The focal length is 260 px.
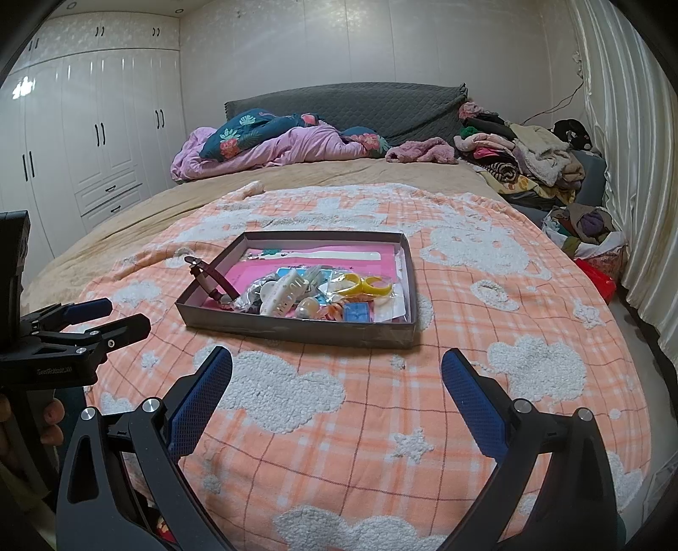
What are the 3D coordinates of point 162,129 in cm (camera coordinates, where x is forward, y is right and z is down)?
(194.8, -185.1, -158.4)

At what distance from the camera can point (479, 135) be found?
50.85 inches

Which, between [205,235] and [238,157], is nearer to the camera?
[205,235]

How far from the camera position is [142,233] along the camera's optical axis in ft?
2.31

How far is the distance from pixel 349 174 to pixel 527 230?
0.80m

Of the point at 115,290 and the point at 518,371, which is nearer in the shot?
the point at 518,371

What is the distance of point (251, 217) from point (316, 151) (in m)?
0.99

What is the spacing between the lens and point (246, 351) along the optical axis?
28.3 centimetres

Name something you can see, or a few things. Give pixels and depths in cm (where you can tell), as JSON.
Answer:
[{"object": "purple duvet", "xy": [271, 150], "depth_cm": 145.5}, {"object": "dark red strap watch", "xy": [212, 279]}]

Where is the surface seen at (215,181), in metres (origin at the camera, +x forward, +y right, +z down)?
(1.327, -0.708, -0.566)

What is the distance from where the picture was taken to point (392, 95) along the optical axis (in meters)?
1.68

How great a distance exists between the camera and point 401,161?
4.364 feet

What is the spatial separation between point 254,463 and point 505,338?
0.30 meters

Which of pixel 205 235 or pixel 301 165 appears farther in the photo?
pixel 301 165

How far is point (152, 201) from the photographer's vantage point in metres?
1.17

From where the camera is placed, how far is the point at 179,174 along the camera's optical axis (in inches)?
58.38

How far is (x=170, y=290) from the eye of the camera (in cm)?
39.1

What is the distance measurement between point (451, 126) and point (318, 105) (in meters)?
1.10
